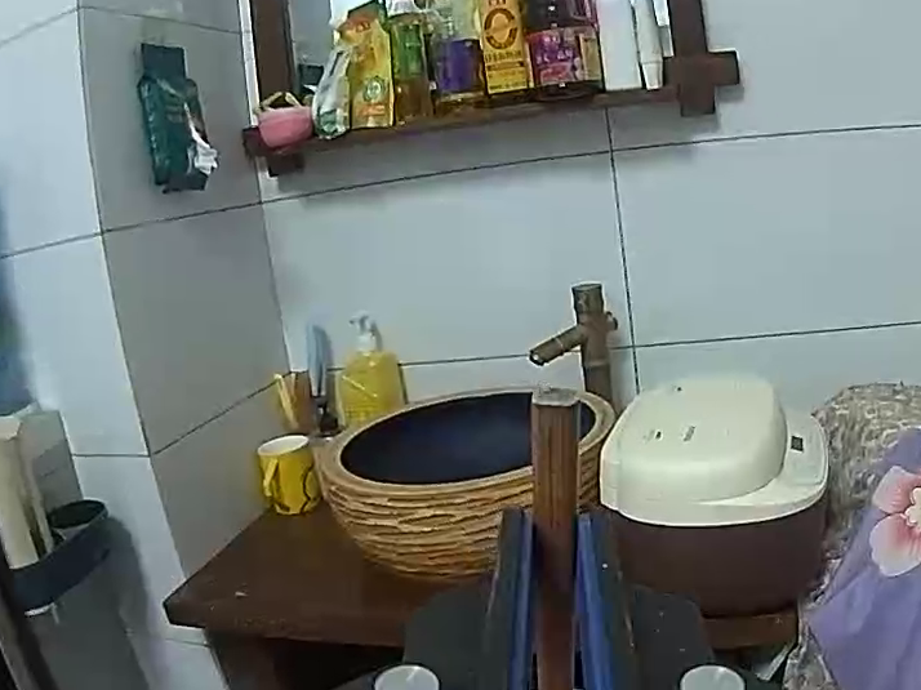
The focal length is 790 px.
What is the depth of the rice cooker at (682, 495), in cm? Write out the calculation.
True size ≈ 22.1 cm
Endpoints: (601, 495), (824, 495)
Size in pixels = 824 − 601 = 223 px
Distance = focal length × true size / size in pixels = 790 × 22.1 / 223 = 78.3 cm
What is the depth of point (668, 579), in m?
0.76
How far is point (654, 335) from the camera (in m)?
1.20
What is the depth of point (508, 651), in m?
0.09
